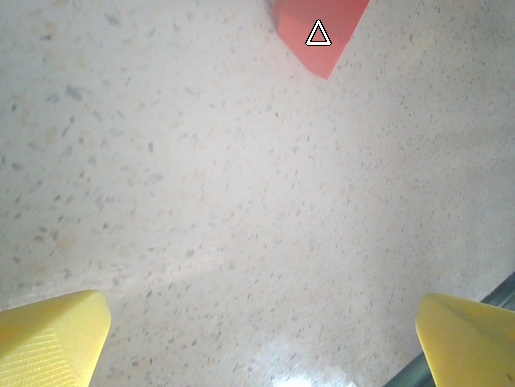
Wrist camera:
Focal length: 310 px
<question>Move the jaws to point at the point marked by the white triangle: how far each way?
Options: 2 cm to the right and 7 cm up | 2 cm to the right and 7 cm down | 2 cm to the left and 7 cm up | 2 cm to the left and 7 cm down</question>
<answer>2 cm to the right and 7 cm up</answer>
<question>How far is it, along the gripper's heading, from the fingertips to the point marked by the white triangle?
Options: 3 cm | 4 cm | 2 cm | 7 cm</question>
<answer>7 cm</answer>
